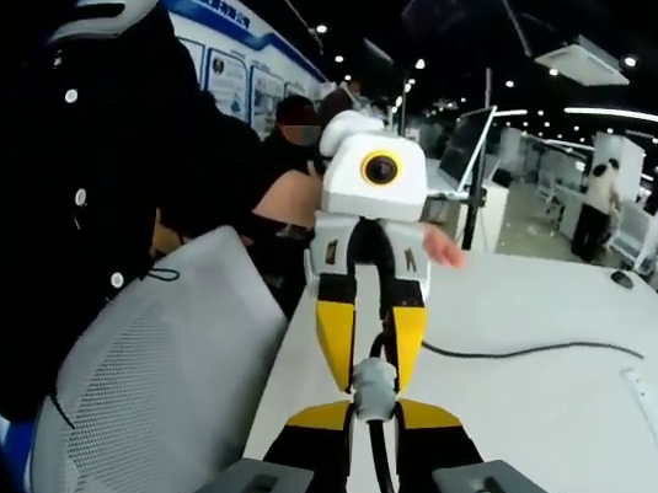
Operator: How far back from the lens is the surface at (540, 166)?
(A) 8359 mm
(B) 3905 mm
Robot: (B) 3905 mm
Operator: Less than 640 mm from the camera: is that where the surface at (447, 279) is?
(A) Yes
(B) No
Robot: (A) Yes
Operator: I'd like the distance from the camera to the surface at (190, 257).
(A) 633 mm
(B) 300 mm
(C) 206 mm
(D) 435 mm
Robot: (B) 300 mm
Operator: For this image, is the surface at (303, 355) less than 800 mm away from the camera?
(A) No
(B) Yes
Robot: (B) Yes
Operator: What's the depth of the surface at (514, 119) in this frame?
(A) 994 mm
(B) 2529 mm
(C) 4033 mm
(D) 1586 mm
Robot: (C) 4033 mm
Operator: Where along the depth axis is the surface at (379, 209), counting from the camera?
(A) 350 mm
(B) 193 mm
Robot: (B) 193 mm
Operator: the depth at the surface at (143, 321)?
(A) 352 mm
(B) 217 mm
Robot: (B) 217 mm
